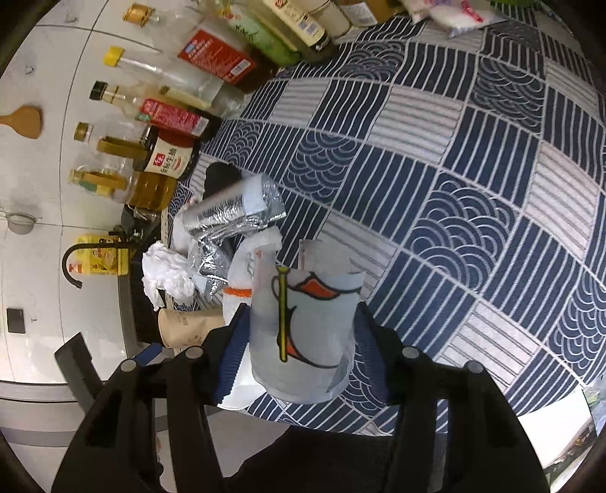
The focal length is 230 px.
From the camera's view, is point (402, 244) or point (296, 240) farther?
point (296, 240)

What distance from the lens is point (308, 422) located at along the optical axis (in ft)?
0.690

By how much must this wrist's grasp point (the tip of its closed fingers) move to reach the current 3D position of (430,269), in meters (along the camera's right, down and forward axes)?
(0.098, -0.023, 0.028)

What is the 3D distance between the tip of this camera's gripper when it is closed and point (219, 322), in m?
0.188

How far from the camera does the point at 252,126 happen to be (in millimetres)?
294

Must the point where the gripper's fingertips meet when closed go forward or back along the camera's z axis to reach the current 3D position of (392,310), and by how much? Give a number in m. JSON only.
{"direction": "forward", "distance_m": 0.044}

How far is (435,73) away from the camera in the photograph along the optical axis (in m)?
0.145

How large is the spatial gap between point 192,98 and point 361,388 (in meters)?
0.424

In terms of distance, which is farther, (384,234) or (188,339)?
(188,339)

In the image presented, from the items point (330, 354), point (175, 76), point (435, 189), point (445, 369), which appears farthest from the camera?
point (175, 76)

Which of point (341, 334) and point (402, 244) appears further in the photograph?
point (402, 244)

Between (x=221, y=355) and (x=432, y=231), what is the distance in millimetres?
163

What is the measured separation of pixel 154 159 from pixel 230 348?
1.287 feet

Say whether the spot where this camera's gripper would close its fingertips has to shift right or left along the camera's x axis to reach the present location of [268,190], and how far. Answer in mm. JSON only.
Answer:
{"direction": "left", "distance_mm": 32}

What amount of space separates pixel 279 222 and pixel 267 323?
0.167 metres

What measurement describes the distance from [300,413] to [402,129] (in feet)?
1.010

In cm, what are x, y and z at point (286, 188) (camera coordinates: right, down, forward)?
(-1.5, -6.9, 24.7)

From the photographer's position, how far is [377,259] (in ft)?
0.603

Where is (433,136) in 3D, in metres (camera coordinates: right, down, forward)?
(0.112, -0.097, 0.154)

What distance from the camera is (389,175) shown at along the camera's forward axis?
7.09 inches

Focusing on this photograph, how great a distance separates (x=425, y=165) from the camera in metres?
0.160

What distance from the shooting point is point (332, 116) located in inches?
8.51

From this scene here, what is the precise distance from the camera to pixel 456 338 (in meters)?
0.138

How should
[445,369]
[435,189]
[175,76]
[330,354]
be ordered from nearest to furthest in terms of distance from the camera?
[445,369] → [330,354] → [435,189] → [175,76]

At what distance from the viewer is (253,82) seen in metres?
0.285

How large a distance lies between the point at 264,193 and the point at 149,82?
0.891 feet

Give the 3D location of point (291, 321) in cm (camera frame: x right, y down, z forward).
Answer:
(-0.4, 2.9, 9.3)
